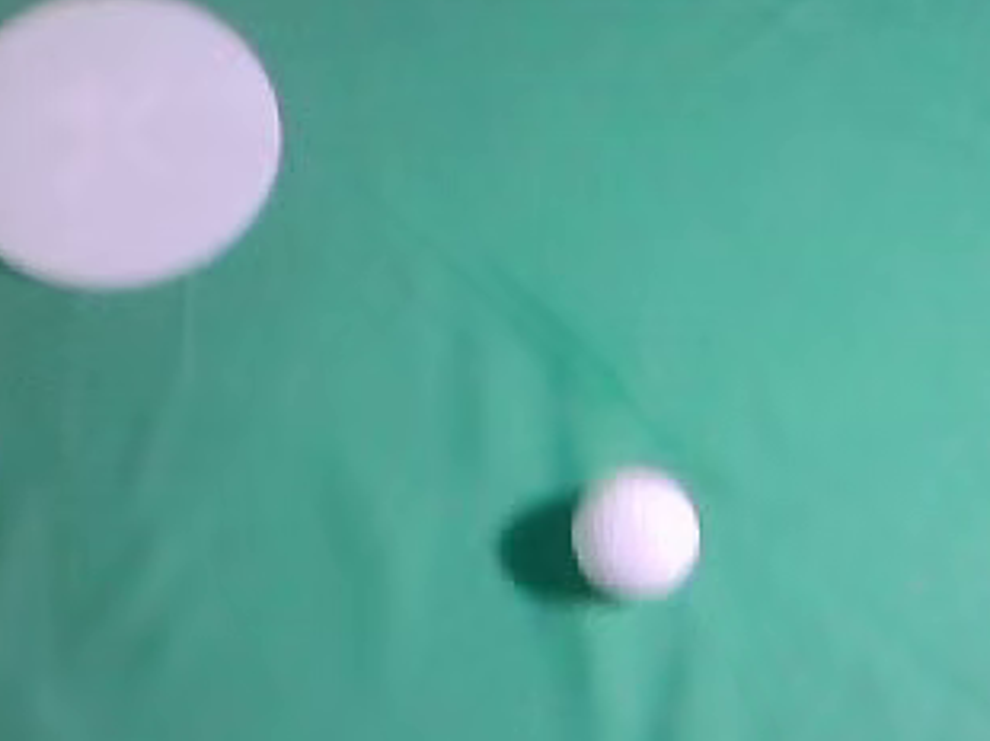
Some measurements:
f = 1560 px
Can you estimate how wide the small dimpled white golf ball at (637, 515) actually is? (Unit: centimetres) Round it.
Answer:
Looks like 4 cm.
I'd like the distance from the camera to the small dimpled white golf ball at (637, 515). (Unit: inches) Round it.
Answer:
The camera is 20 in from the small dimpled white golf ball at (637, 515).
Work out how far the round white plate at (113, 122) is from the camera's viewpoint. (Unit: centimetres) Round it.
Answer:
Approximately 60 cm.
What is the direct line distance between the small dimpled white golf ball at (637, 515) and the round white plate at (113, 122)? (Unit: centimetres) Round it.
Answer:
I get 27 cm.
